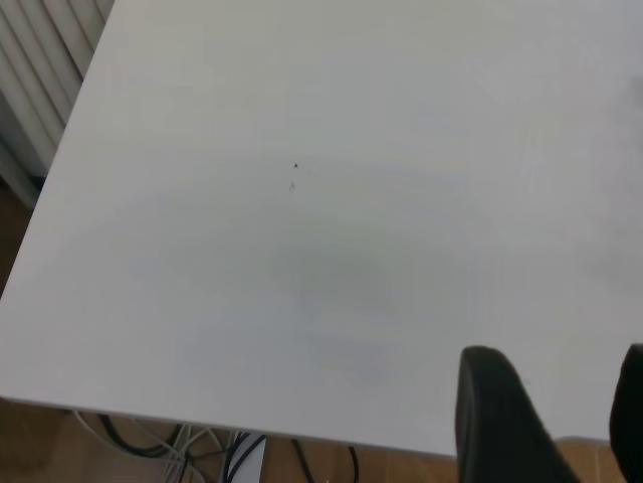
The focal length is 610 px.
- please estimate depth for the surface at (94,313)
- The depth is 49.1 cm.
- What's the length of the vector from the surface at (117,314) to the surface at (540,345)?
- Roughly 33.1 cm.
- Estimate the camera's range to the surface at (540,345).
- Looks like 47.6 cm.
- The surface at (432,99) is how far from the camera?
- It's about 59.0 cm away.
- Taking depth into account, what's the distance between the surface at (541,236) and the surface at (432,99)?
- Close to 17.0 cm.
